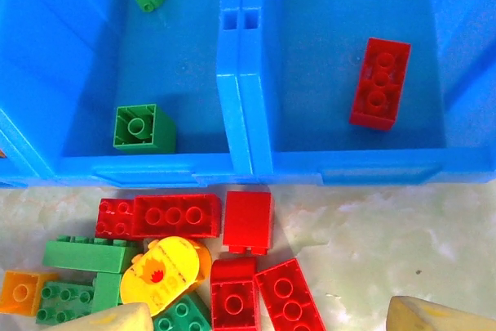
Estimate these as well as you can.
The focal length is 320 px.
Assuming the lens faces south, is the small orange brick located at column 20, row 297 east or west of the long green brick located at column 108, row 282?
east
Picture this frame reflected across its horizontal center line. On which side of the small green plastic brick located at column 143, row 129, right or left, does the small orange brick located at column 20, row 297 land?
left
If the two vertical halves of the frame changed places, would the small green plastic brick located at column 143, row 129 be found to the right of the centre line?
yes
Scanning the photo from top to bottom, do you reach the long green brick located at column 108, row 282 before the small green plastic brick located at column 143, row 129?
no
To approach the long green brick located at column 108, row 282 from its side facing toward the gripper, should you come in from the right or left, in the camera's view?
right
